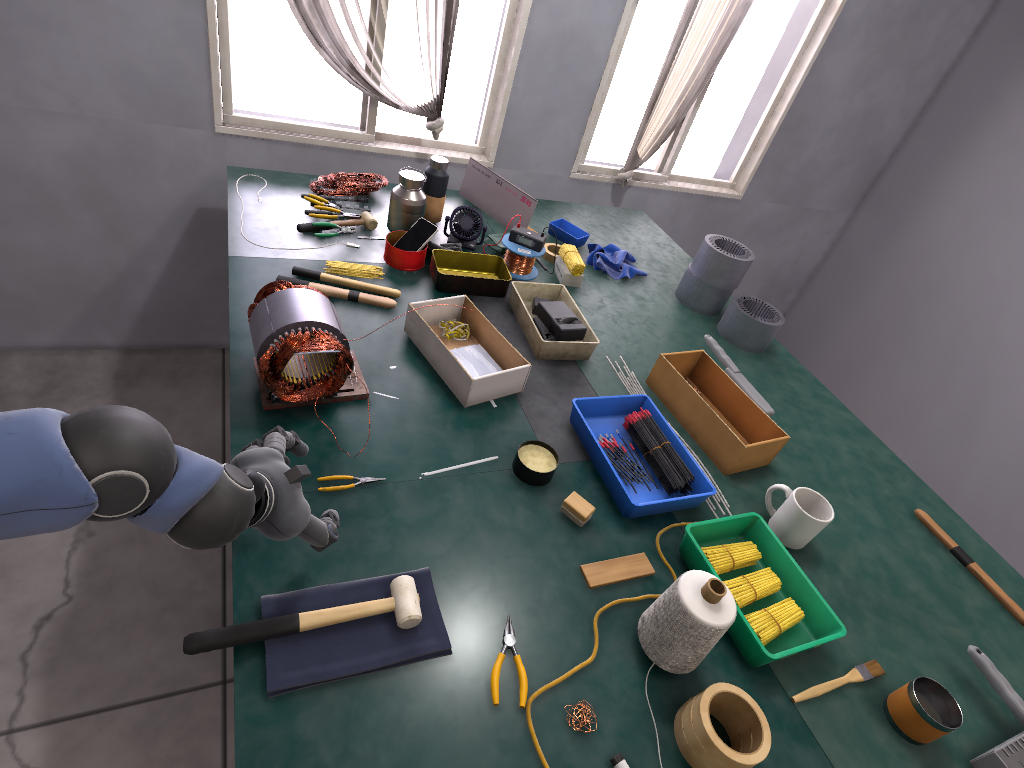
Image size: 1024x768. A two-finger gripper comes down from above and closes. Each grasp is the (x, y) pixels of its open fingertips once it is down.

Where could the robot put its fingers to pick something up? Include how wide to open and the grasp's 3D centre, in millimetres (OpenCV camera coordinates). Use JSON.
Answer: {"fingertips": [[605, 552], [630, 589]], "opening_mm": 72, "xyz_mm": [176, 311, 952]}

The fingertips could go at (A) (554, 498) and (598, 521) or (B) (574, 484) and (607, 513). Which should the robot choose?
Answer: A

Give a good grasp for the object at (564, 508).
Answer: [[558, 497], [594, 525]]

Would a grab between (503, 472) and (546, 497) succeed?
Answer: No

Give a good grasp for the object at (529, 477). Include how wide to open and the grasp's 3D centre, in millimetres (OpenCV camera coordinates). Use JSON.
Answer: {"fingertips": [[511, 457], [555, 476]], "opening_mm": 90, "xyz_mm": [40, 156, 1074]}

